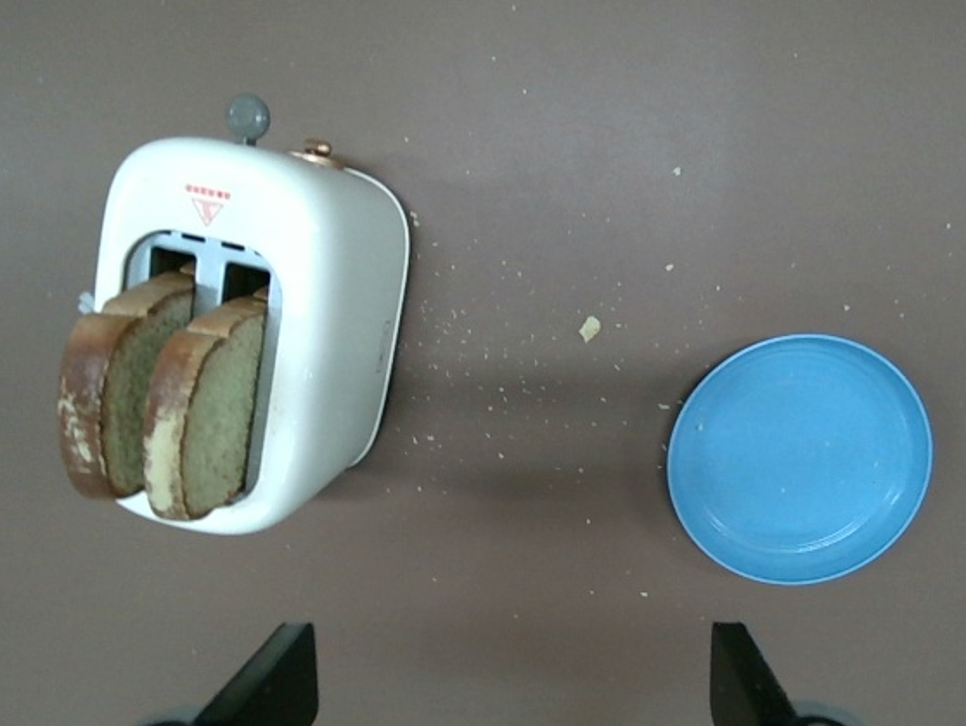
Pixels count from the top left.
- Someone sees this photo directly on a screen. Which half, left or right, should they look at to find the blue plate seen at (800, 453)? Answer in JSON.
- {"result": "right"}
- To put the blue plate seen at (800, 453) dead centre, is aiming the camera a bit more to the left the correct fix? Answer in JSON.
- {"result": "no"}
